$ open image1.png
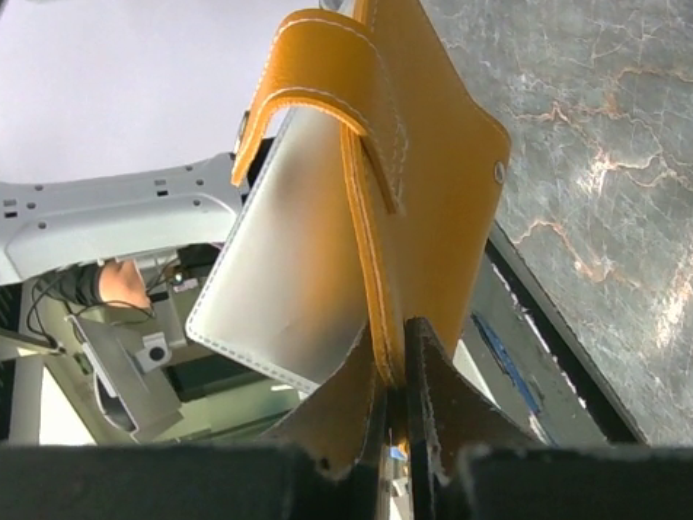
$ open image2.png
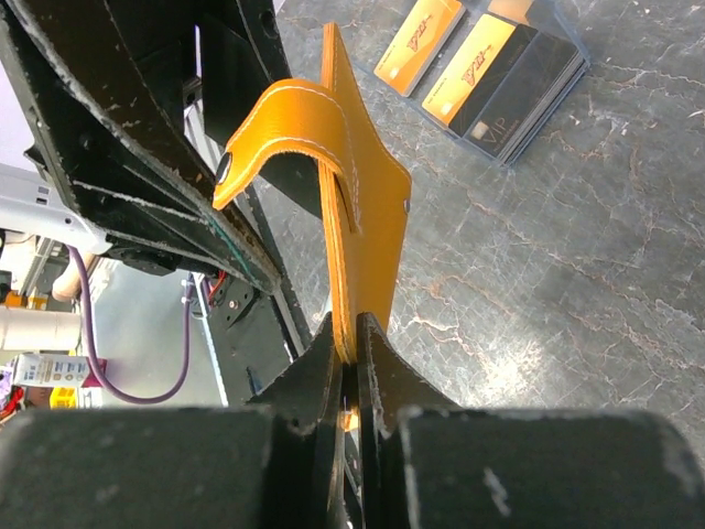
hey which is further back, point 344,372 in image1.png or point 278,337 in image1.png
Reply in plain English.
point 278,337 in image1.png
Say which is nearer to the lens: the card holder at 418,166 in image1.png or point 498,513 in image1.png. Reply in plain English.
Pretty sure it's point 498,513 in image1.png.
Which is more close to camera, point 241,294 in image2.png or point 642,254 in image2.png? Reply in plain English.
Going with point 642,254 in image2.png.
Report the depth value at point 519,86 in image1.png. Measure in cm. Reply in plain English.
It's roughly 34.1 centimeters from the lens.
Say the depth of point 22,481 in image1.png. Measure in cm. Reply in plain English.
3.5 centimeters from the camera.
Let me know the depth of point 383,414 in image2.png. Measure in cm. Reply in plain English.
Somewhere near 7.2 centimeters.
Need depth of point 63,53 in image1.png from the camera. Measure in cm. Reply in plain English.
73.4 centimeters, roughly.
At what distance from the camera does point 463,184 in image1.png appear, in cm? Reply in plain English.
Somewhere near 16.5 centimeters.
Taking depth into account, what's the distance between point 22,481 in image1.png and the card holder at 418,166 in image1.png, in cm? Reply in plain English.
Around 12.2 centimeters, point to point.
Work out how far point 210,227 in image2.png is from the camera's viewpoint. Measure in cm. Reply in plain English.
It's 17.1 centimeters away.
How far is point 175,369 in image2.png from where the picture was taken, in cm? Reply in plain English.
Roughly 63.8 centimeters from the viewpoint.
